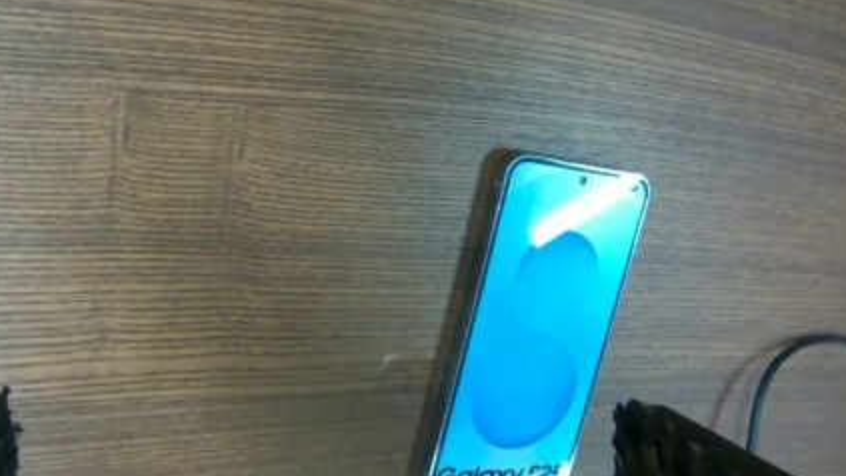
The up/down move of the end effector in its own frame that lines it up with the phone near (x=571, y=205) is 0.038 m down.
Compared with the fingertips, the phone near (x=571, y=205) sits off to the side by 0.094 m right.
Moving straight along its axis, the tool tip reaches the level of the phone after 0.155 m.
